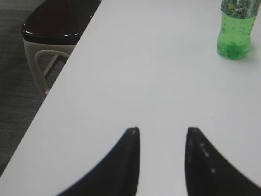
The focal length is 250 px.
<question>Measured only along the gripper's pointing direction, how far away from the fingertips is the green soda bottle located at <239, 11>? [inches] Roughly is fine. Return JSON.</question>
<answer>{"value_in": 12}</answer>
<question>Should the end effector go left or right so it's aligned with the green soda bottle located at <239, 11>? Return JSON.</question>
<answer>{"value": "right"}</answer>
